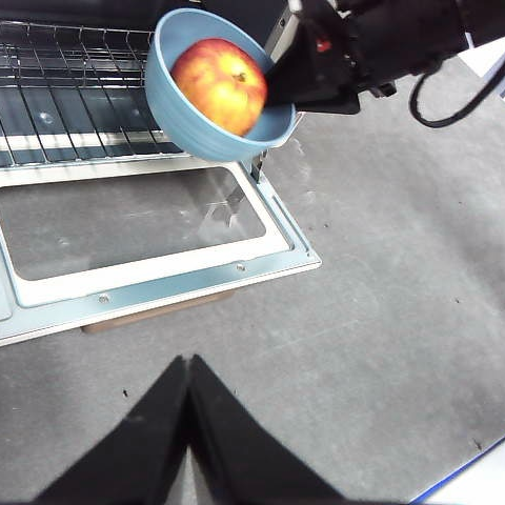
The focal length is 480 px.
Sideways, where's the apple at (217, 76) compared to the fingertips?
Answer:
right 2.0 cm
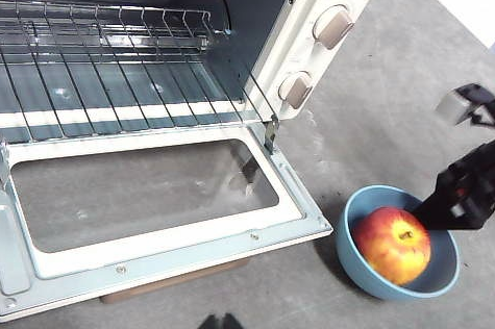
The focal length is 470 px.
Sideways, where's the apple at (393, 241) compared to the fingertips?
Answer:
right 15.8 cm
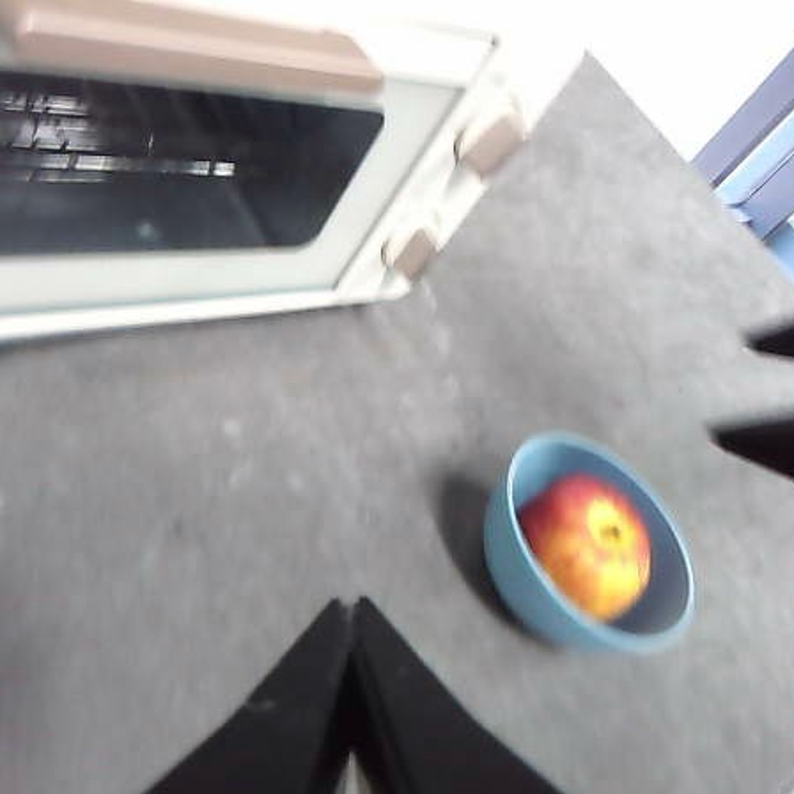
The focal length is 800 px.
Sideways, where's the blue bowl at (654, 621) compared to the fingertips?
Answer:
right 15.9 cm
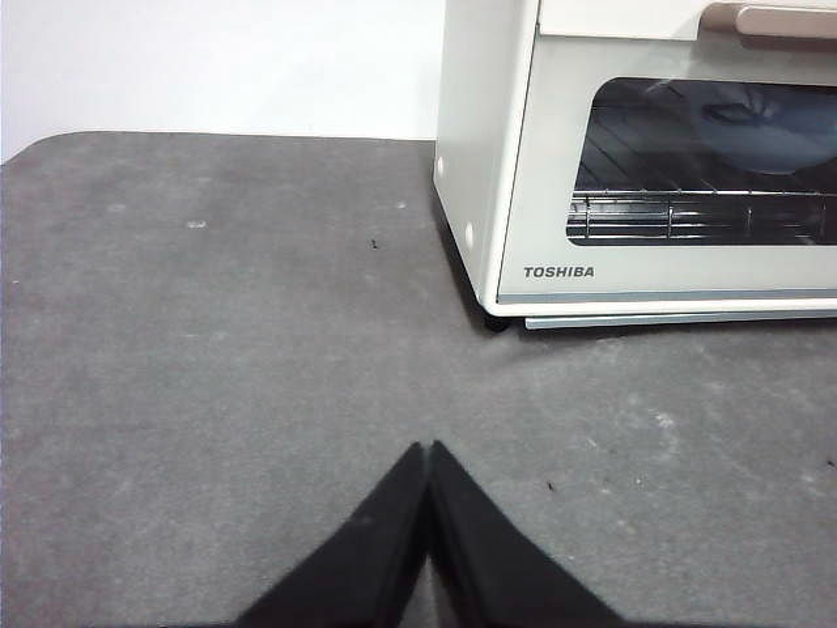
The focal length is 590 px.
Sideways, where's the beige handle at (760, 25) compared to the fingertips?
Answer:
right 13.5 cm
